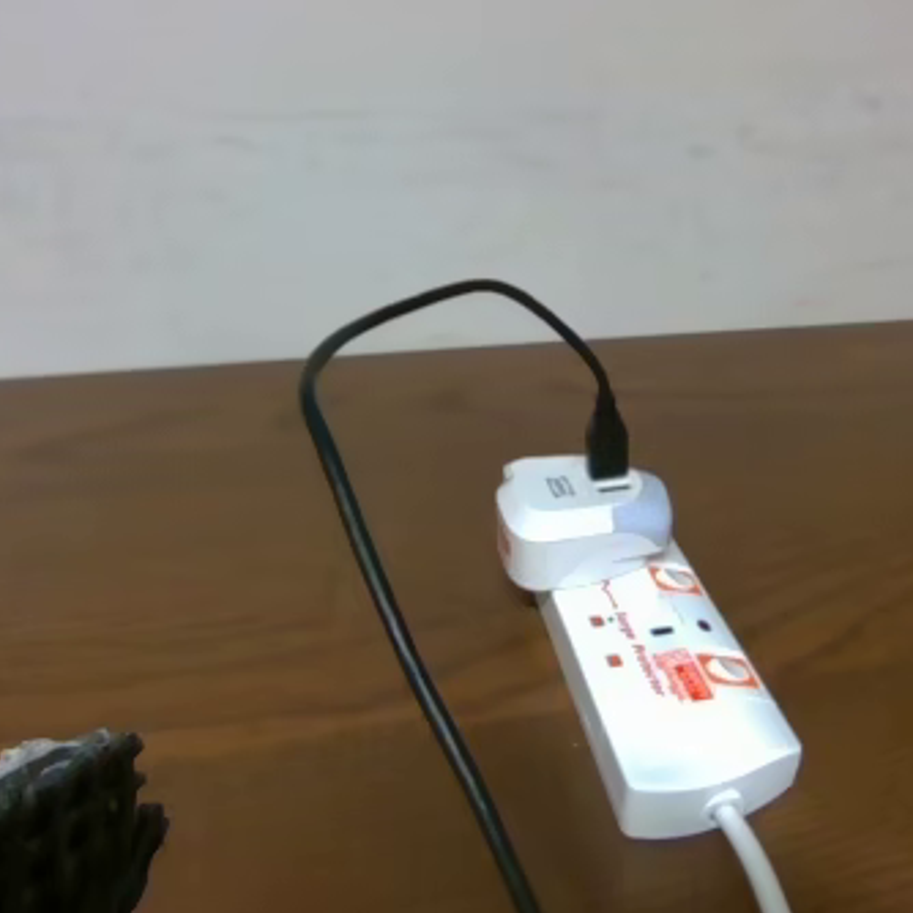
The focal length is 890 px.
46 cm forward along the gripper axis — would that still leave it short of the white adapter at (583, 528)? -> No
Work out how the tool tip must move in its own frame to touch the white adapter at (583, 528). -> Right: 0.7 cm, down: 8.8 cm, forward: 24.0 cm
